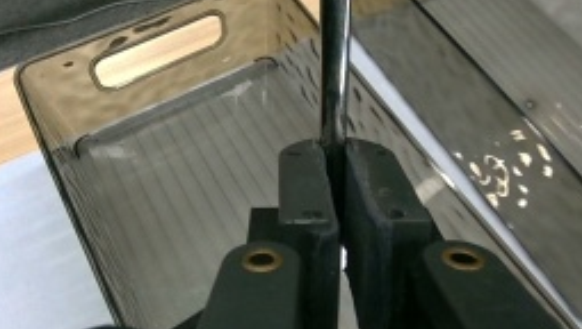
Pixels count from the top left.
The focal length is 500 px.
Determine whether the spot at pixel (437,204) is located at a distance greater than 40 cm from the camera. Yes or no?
No.

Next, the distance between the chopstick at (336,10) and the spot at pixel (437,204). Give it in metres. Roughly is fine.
About 0.17 m.

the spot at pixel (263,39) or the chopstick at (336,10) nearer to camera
The chopstick at (336,10).

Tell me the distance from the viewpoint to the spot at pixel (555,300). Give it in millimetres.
About 277 mm.

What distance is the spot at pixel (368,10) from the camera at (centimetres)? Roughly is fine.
About 33 cm.

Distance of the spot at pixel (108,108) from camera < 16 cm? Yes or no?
No.

